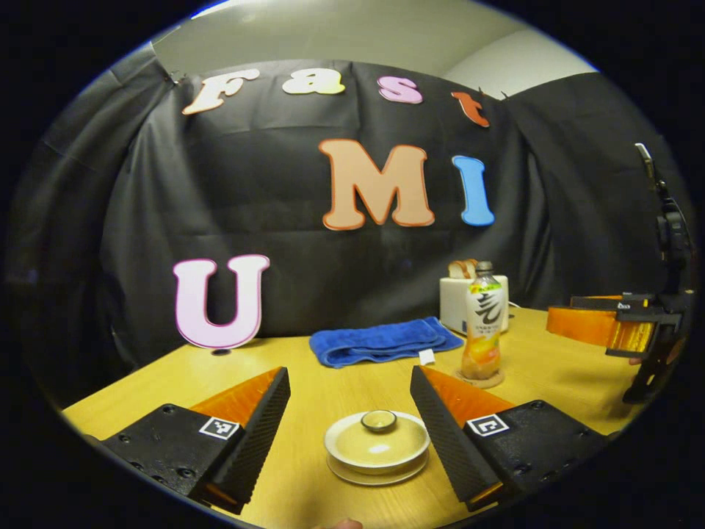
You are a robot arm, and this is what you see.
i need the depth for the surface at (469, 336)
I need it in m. Looks like 0.288 meters.
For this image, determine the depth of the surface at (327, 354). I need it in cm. I'd say 43.3 centimeters.
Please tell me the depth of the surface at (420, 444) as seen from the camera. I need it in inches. It's about 6.1 inches away.
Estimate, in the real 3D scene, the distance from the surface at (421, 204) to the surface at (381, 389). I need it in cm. Looks like 61.7 centimeters.
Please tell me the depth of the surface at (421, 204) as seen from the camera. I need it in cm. Somewhere near 71.3 centimeters.
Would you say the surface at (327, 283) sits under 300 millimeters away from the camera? no
